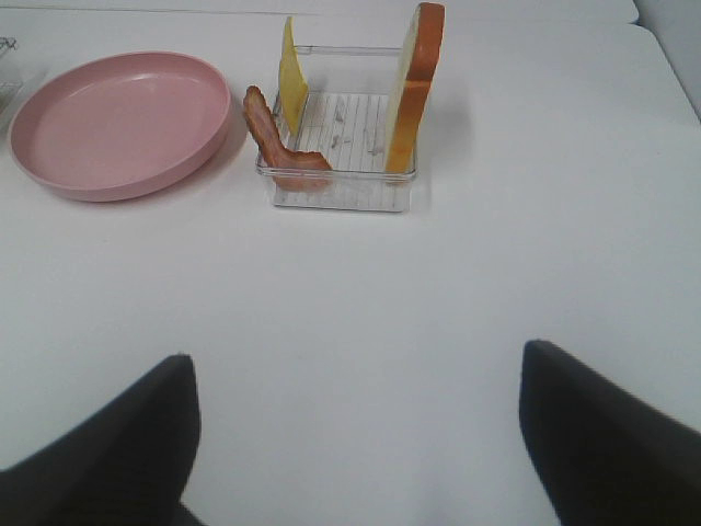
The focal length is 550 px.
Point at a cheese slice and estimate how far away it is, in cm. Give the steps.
Pixel: (292, 84)
Endpoints: (285, 25), (298, 130)
Apparent size = √((298 − 285)² + (130 − 25)²) = 106 px
True size ≈ 9.8 cm
Depth = focal length × true size ÷ apparent size = 550 × 9.8 ÷ 106 = 50.8 cm
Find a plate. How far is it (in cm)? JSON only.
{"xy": [125, 125], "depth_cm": 55.4}
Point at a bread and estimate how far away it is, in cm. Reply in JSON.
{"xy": [424, 35], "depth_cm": 41.7}
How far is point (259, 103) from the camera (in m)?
0.446
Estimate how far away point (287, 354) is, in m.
0.392
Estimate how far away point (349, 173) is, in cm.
44.6
